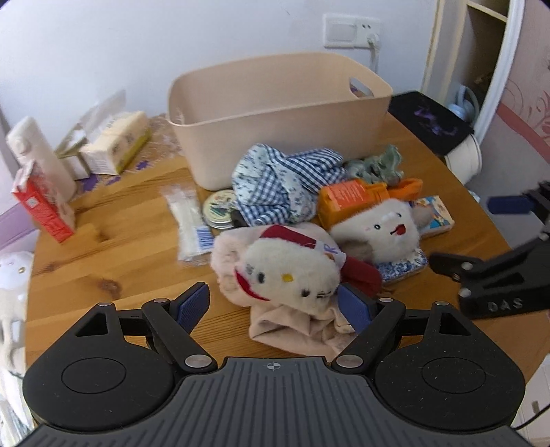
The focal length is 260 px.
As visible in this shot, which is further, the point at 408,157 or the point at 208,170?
the point at 408,157

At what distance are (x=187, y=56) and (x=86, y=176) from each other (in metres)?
0.32

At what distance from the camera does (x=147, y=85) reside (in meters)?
0.44

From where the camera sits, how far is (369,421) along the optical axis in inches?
1.52

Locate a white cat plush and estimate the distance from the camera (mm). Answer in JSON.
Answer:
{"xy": [289, 272], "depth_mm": 156}

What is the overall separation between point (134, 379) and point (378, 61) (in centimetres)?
77.9

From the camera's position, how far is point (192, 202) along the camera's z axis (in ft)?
1.03

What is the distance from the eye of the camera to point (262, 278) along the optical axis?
0.16m

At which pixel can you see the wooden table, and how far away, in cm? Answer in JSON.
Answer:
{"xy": [113, 248], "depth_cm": 30.1}

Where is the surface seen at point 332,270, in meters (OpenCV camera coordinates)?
(0.037, 0.029, 0.162)

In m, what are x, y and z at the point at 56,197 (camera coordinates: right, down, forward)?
(-0.338, -0.042, 0.291)

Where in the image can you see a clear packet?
(189, 224)

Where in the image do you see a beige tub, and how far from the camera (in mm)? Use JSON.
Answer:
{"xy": [275, 113], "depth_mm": 250}

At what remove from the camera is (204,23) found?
15.02 inches

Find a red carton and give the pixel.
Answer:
[45,213]

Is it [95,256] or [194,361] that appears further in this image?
[95,256]

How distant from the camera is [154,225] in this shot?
0.32 m

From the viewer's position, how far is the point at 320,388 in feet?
0.17

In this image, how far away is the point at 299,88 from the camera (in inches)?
16.75

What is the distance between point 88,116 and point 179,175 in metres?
0.20

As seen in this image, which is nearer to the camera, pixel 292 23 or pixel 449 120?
pixel 292 23

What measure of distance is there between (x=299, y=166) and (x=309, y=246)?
125 mm

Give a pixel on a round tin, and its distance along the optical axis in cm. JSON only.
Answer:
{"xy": [222, 206], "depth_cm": 30.4}
